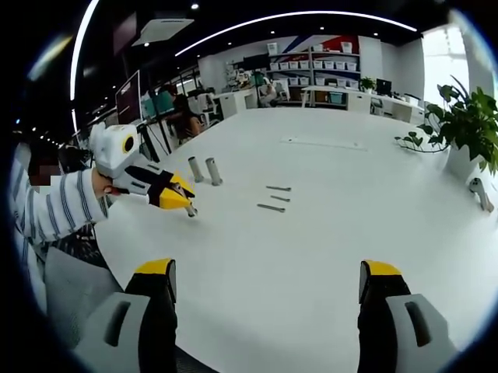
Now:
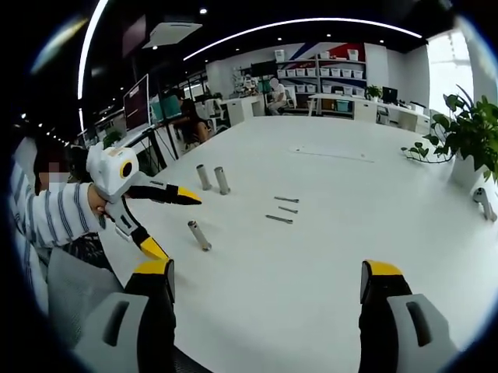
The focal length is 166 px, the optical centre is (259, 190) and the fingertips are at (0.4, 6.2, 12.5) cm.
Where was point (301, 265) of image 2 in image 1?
[294, 254]
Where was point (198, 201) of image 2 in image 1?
[191, 194]
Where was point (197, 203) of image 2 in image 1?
[190, 196]
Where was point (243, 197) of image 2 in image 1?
[235, 188]
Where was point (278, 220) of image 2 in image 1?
[270, 209]
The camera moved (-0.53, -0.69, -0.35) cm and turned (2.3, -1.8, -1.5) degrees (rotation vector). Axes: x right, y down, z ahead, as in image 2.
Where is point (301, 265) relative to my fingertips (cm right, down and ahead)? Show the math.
Match in image 1: (294, 254)
Lens distortion: small
With the camera's turn undone = (294, 254) rotated by (-2.3, 1.8, 1.5) degrees = (298, 263)
Shift in x = 298 - 301 = -3 px, too small to triangulate
Depth ≈ 21.3 cm
Right of the camera ≈ 6.0 cm
Down from the camera ≈ 10.6 cm
Offset = (right, down, depth) - fingertips = (6.0, 10.6, 21.3) - (0.4, 6.2, 12.5) = (5.6, 4.4, 8.8) cm
Is that point where the fingertips would close? no
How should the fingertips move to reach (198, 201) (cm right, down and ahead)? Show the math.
Match in image 1: (191, 194)
Lens distortion: small
With the camera's turn undone = (191, 194) rotated by (-2.3, 1.8, 1.5) degrees = (197, 199)
Shift in y = 199 - 201 = -2 px, too small to triangulate
Depth ≈ 28.0 cm
Right of the camera ≈ -10.8 cm
Down from the camera ≈ 1.9 cm
Offset = (right, down, depth) - fingertips = (-10.8, 1.9, 28.0) - (0.4, 6.2, 12.5) = (-11.2, -4.3, 15.5) cm
Is that point where the fingertips would close? no
